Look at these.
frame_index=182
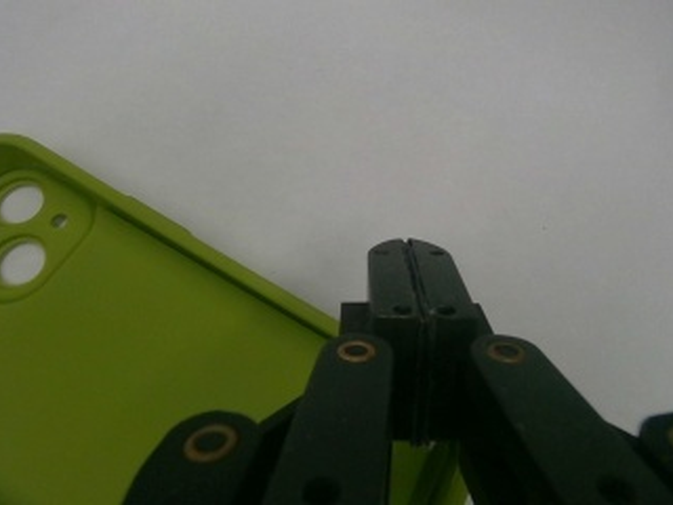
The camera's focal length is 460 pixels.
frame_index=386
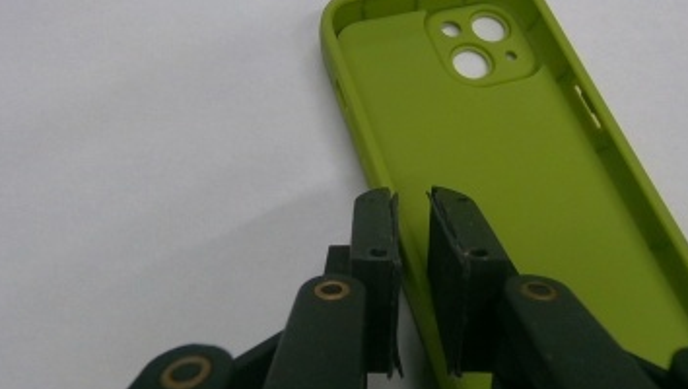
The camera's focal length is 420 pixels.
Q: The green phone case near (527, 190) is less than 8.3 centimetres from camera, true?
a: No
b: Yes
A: a
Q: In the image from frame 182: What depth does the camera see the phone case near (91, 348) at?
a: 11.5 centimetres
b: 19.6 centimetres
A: a
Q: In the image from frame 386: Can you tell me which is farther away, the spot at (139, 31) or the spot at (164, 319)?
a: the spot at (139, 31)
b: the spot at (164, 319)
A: a
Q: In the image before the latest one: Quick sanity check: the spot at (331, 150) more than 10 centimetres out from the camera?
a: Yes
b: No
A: a
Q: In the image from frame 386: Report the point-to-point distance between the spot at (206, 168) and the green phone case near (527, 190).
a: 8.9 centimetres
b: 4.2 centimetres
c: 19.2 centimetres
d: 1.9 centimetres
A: a
